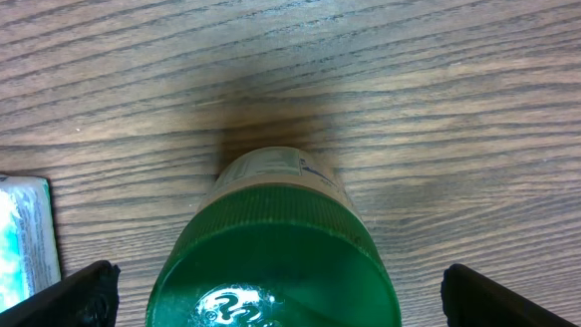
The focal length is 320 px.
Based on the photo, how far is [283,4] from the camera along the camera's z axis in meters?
0.140

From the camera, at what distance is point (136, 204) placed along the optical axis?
160mm

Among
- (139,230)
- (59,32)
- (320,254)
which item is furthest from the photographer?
(139,230)

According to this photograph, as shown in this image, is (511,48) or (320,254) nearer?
(320,254)

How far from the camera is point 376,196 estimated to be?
0.533ft

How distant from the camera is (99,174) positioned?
155 mm

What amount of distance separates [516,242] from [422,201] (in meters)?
0.059

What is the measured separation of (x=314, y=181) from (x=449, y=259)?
113 mm

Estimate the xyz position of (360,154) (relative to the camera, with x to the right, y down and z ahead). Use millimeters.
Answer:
(34, -5, 157)

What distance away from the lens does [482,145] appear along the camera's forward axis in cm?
15.8

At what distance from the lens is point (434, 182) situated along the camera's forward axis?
0.162 metres

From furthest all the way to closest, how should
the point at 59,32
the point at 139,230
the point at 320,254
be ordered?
the point at 139,230 > the point at 59,32 > the point at 320,254

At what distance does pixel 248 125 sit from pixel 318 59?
0.044m

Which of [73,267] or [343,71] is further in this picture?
[73,267]

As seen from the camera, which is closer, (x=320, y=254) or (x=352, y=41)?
(x=320, y=254)

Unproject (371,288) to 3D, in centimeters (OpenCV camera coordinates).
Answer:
(1.8, 2.9, 7.4)

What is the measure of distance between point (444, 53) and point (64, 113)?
0.583 feet

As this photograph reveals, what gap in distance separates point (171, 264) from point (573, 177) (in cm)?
19.3

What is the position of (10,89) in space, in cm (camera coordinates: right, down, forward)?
(-12.8, -3.4, 14.4)

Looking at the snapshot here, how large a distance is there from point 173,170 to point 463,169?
143 millimetres

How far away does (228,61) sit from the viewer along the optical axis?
0.474 feet

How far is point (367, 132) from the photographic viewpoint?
6.08 inches

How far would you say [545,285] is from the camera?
0.178 m
